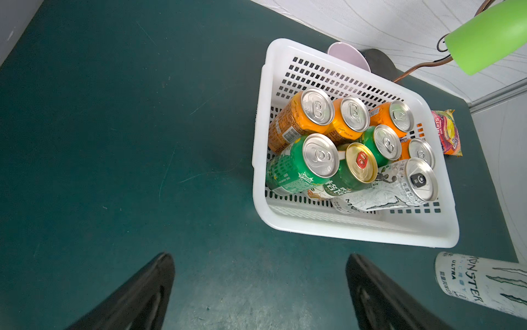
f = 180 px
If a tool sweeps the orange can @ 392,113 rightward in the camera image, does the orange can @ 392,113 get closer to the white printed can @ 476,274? yes
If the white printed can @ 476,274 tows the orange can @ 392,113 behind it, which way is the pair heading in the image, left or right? right
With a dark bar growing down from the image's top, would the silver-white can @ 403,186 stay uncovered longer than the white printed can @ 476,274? no
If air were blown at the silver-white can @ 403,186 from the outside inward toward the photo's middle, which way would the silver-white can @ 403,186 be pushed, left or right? left
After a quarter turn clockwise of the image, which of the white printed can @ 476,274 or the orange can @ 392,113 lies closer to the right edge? the orange can
